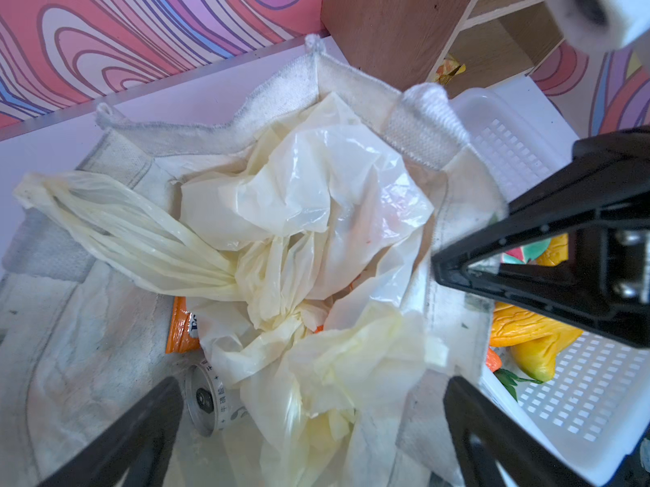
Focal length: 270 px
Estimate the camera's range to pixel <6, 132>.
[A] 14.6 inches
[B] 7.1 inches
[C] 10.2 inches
[A]
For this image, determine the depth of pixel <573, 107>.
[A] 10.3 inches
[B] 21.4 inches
[B]
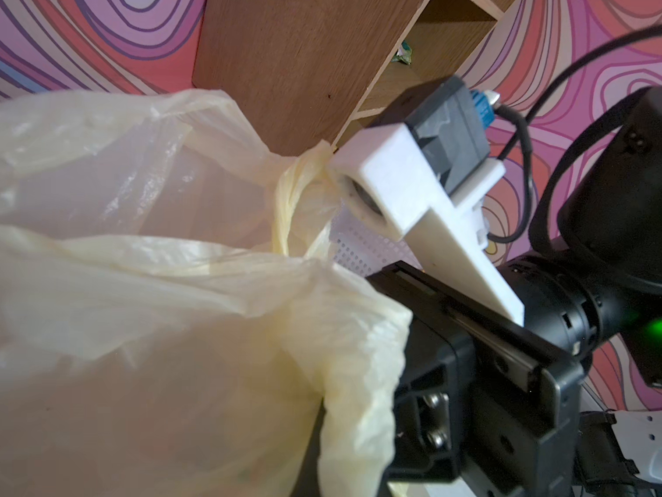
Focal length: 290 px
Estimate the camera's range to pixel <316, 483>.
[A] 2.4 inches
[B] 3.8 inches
[A]
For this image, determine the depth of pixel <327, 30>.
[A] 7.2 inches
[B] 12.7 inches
[B]
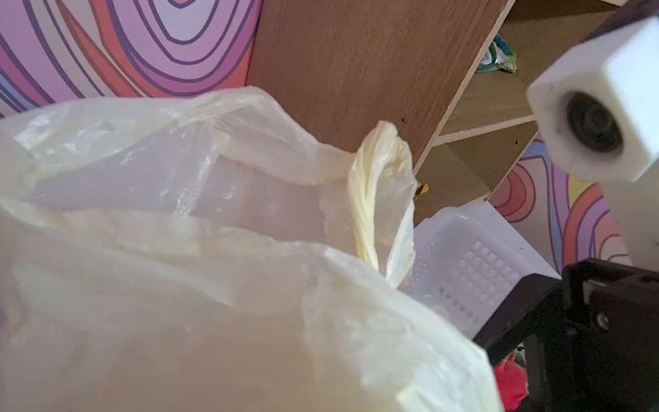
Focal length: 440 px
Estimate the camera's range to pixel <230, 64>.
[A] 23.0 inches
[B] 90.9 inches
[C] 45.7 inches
[A]
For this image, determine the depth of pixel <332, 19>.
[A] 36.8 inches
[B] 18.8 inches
[B]
